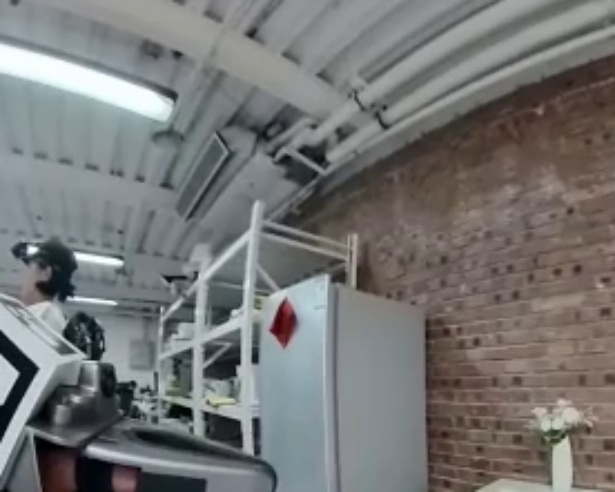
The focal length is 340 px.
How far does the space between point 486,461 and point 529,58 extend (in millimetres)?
1732

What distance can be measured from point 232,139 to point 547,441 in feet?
8.043

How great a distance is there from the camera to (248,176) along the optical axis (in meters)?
2.586

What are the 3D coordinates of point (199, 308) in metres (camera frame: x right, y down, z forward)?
(-0.702, 0.371, 2.297)

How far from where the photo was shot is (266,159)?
2.382 metres

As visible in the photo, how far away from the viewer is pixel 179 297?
129.94 inches

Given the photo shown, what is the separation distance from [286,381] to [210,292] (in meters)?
1.486

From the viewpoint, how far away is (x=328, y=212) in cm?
250.7

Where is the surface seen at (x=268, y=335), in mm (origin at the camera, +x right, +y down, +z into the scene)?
(-168, 349, 1409)

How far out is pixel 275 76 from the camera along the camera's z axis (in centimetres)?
189.8

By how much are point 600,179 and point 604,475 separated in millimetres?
1107

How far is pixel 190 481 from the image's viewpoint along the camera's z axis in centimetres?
16.1

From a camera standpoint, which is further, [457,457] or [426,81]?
[426,81]

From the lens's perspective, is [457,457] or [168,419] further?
[168,419]

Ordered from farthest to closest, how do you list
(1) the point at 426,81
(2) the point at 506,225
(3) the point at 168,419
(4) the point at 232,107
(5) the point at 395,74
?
(3) the point at 168,419 > (4) the point at 232,107 > (1) the point at 426,81 > (5) the point at 395,74 > (2) the point at 506,225

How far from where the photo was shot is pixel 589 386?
764 millimetres

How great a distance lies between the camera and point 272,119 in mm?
2485

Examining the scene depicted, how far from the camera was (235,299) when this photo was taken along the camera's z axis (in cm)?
267.3

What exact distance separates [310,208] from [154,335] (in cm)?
314.4

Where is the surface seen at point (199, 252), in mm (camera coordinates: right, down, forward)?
(-806, 32, 2739)

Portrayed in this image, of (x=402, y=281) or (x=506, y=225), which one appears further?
(x=402, y=281)

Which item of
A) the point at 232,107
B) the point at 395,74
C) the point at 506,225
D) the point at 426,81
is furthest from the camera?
the point at 232,107

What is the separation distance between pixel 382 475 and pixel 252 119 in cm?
232.9
